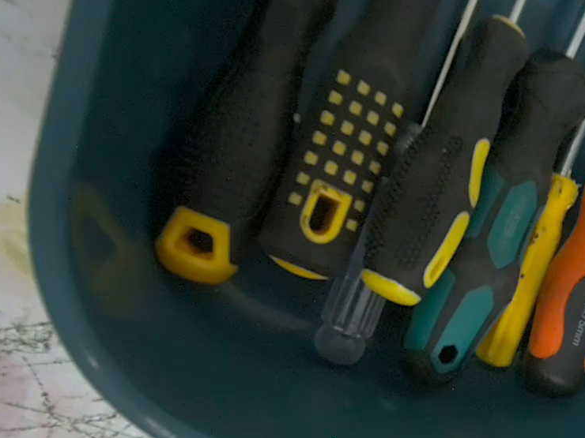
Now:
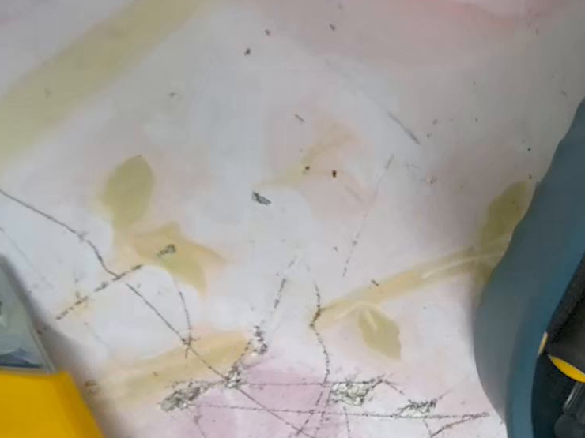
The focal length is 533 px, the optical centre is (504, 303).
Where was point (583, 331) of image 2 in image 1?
[284, 213]
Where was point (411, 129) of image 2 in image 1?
out of view
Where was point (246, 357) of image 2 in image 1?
out of view
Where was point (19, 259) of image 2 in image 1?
out of view
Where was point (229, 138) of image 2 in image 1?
out of view
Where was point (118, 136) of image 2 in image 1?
out of view
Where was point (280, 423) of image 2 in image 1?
out of view
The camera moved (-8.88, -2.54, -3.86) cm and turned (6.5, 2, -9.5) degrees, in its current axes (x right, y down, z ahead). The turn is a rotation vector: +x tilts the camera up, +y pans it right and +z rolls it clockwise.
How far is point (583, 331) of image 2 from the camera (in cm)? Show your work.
In image 1: (284, 213)
Lens distortion: small, but non-square pixels can throw off triangulation
Depth ≈ 18.3 cm
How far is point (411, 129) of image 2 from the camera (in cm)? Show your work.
In image 1: out of view, so can't triangulate
Depth ≈ 17.6 cm
